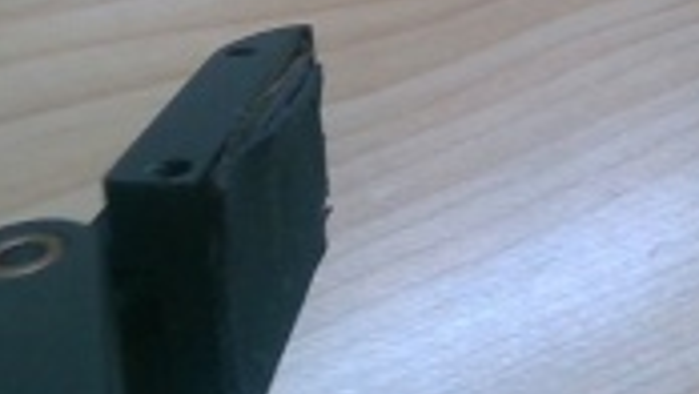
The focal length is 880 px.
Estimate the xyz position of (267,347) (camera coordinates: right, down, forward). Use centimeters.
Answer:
(-0.8, 1.5, 9.3)

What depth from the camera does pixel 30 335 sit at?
69 millimetres

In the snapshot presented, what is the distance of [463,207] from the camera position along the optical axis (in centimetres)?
17.5

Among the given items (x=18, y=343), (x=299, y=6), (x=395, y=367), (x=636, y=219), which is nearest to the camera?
(x=18, y=343)

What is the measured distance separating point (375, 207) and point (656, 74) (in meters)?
0.08

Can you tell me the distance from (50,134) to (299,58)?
89 millimetres

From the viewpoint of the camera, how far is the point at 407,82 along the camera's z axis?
7.54 inches

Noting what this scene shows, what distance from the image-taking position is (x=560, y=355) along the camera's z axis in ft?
0.53

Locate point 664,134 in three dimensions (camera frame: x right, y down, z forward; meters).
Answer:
(0.072, -0.014, 0.191)

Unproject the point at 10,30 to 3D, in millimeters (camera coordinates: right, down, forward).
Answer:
(-67, -34, 188)

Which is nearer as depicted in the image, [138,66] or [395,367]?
[395,367]

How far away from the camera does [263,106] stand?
9.0 centimetres

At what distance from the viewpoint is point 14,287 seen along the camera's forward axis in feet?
0.24

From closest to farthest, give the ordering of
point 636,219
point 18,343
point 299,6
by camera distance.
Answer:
1. point 18,343
2. point 636,219
3. point 299,6

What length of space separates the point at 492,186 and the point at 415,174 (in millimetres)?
16

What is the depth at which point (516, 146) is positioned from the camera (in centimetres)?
18.5

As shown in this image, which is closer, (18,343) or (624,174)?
(18,343)

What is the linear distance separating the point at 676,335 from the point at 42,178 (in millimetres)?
122

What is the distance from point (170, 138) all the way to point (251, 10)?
0.12m

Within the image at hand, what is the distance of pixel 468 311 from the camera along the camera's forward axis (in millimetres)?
164

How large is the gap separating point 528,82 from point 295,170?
110 mm

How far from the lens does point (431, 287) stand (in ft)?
0.54

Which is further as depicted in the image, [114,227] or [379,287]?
[379,287]
